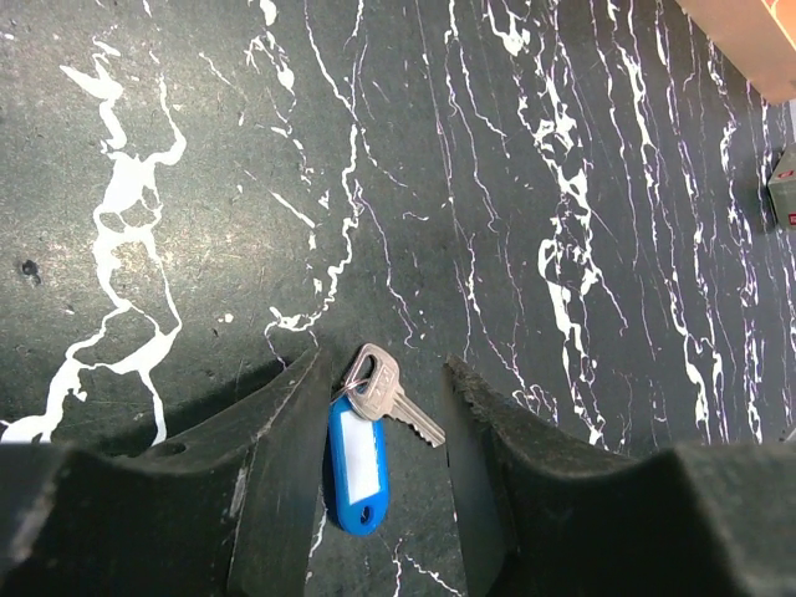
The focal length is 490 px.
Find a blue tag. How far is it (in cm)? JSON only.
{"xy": [357, 444], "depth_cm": 15.9}
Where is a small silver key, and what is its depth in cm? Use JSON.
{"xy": [382, 397], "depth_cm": 16.6}
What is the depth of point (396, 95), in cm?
18.9
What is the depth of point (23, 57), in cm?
11.7
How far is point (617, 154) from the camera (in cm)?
29.5
